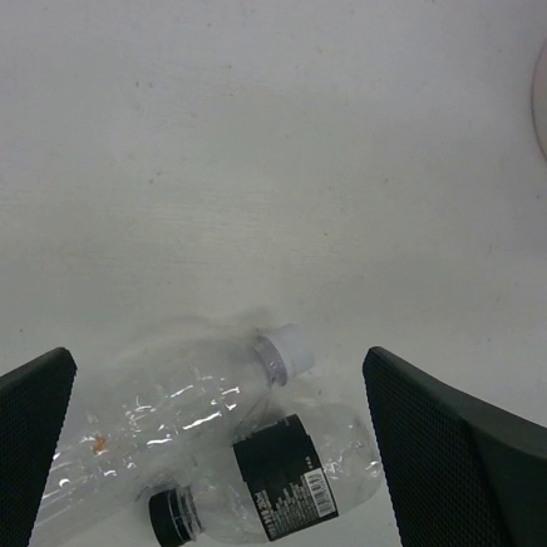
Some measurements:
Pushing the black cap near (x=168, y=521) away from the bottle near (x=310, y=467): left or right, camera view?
Left.
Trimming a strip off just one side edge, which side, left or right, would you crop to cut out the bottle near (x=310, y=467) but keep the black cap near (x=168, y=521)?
Right.
